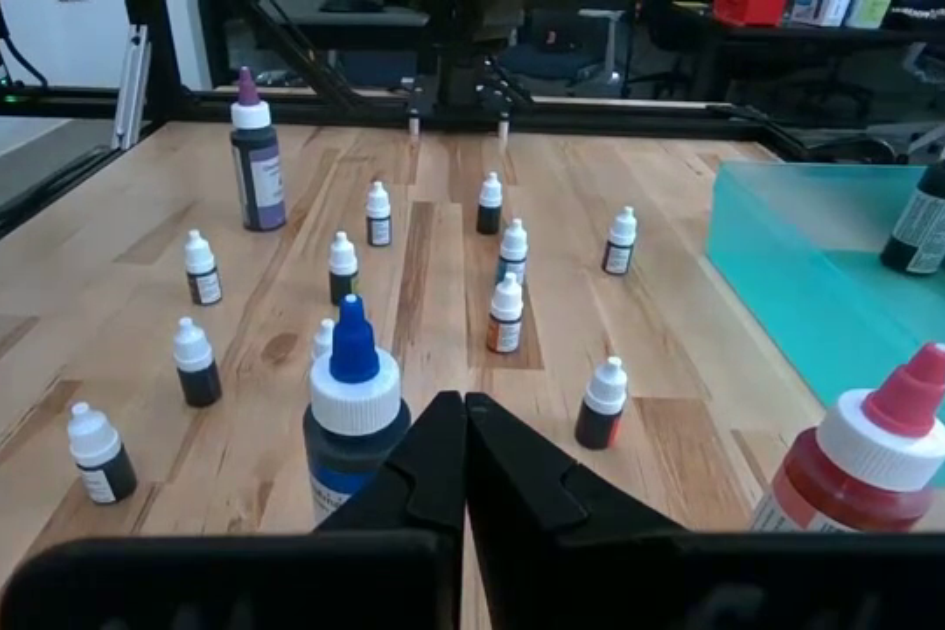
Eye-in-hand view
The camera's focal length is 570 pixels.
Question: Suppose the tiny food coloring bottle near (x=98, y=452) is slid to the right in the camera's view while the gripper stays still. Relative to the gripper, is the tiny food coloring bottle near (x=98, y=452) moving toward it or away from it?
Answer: toward it

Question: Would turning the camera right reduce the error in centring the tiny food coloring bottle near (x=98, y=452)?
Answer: no

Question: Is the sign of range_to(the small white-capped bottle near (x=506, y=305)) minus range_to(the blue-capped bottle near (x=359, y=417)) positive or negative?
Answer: positive

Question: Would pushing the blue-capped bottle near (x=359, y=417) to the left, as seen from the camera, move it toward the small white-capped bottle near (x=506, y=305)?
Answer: no

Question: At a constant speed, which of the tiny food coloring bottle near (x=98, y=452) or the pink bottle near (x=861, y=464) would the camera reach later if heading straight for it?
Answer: the tiny food coloring bottle

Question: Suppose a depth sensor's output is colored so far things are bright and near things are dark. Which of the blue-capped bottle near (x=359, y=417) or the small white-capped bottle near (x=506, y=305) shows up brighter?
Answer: the small white-capped bottle

